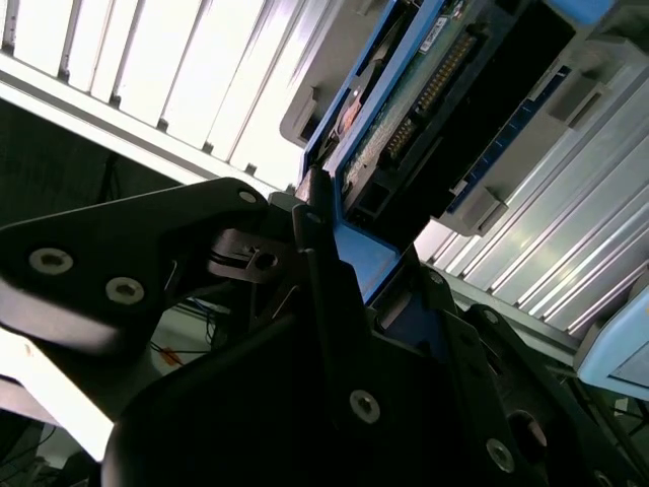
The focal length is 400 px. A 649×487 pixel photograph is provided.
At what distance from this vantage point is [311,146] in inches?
9.10

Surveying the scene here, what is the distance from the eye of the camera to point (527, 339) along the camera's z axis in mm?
462

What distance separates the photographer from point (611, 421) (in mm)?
1473

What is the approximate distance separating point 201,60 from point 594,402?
178.5 cm

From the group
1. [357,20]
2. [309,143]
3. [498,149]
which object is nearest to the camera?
[309,143]

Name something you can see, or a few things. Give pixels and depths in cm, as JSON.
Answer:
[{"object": "disk", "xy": [436, 91], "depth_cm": 11.5}]

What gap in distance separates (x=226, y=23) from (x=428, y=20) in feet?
0.70

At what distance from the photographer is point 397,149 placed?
123 mm

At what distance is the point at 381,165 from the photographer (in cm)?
12.5

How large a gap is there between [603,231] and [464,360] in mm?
387

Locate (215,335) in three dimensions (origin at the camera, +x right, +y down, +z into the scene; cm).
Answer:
(-34.2, 29.8, 127.0)

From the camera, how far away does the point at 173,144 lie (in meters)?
0.34

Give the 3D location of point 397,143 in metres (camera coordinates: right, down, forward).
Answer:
(0.023, -0.030, 0.123)

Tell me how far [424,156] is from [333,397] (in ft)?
0.27

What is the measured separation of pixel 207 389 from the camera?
62 mm

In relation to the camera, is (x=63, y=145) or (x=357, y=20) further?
(x=63, y=145)

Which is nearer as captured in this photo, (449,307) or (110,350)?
(110,350)

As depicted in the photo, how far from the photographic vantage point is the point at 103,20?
0.29 meters
